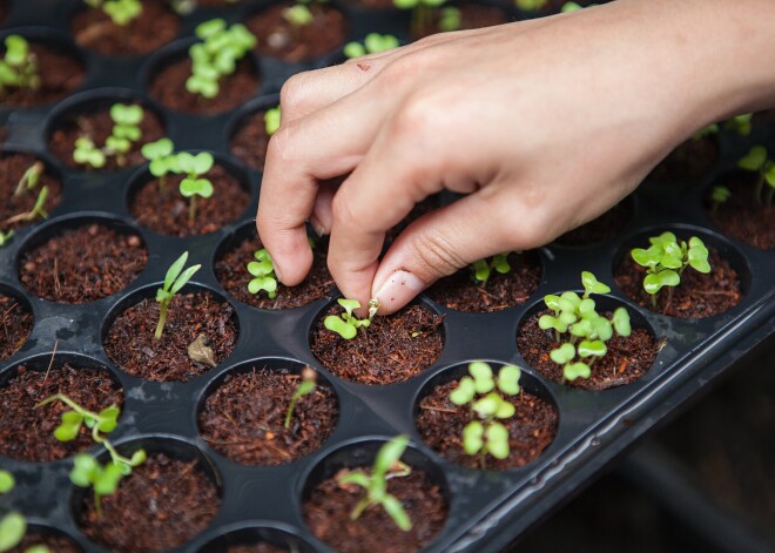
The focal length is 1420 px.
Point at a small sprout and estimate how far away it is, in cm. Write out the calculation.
Pixel: (379, 483)
Endpoints: (379, 504), (392, 438)
Span in the image = √((392 - 379)² + (504 - 438)²) = 67 px
Actual span ≈ 1.9 cm
Distance from the camera = focal length × actual span / span in the image = 1420 × 1.9 / 67 = 40.3 cm
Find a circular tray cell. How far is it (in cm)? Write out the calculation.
Pixel: (601, 369)
Endpoints: (517, 341), (658, 352)
Span in the image = √((658 - 517)² + (352 - 341)²) = 141 px
Actual span ≈ 4.6 cm
Distance from the camera = focal length × actual span / span in the image = 1420 × 4.6 / 141 = 46.3 cm
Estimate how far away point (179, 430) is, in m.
0.43
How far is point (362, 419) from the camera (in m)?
0.43
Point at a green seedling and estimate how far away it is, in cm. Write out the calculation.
Pixel: (486, 409)
Endpoints: (483, 467), (489, 365)
Span in the image = √((489 - 483)² + (467 - 365)²) = 102 px
Actual span ≈ 3.1 cm
Distance from the camera = focal length × actual span / span in the image = 1420 × 3.1 / 102 = 43.2 cm
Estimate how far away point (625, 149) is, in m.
0.42
